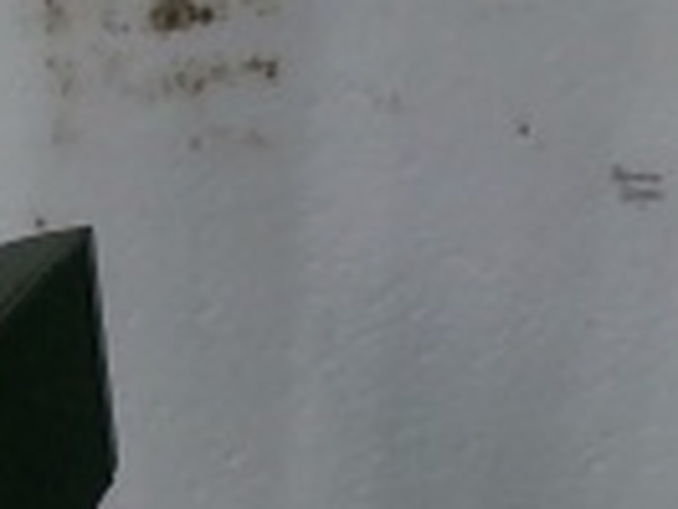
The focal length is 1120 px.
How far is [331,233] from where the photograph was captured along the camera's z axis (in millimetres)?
195

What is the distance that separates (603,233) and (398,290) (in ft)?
0.122

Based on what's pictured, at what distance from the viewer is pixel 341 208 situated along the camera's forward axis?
0.635 feet

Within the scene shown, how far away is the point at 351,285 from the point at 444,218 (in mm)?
20

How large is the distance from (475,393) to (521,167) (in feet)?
0.138

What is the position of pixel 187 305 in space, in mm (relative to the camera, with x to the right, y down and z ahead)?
(-26, 9, 202)

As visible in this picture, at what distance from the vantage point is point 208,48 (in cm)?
18.9

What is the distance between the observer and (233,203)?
19.6 cm

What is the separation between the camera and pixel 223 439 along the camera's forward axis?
0.208 meters

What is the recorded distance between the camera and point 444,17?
0.599 ft

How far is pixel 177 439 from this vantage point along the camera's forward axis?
0.687 feet

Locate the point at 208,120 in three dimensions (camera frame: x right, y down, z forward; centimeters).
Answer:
(-2.2, -2.3, 19.2)

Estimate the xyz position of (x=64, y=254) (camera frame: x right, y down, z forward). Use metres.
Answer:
(-0.024, 0.000, 0.101)

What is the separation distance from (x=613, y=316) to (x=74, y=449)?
0.388ft

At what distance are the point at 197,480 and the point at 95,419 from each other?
108 millimetres

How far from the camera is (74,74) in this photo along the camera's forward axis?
193 mm

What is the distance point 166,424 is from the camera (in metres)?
0.209
